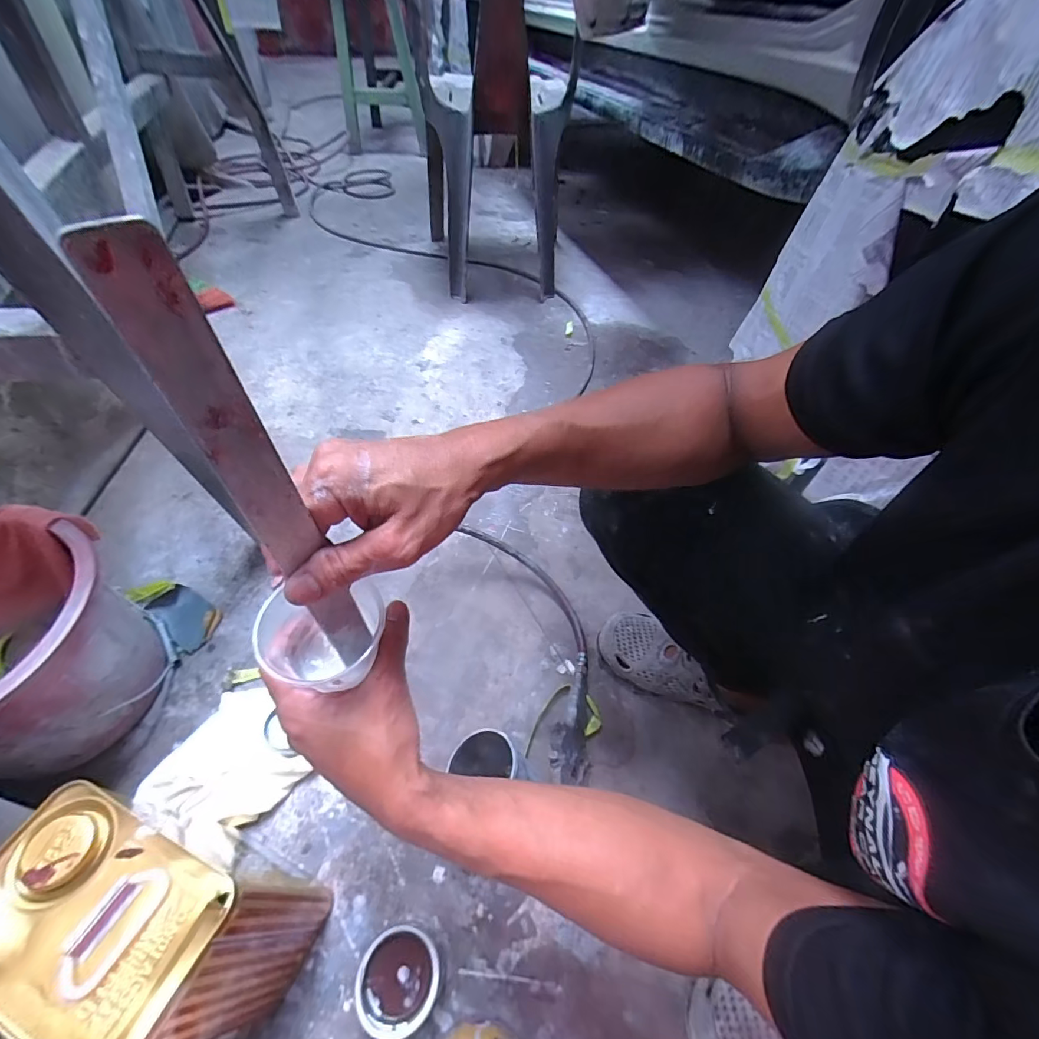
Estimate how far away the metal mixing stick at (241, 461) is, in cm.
21.7
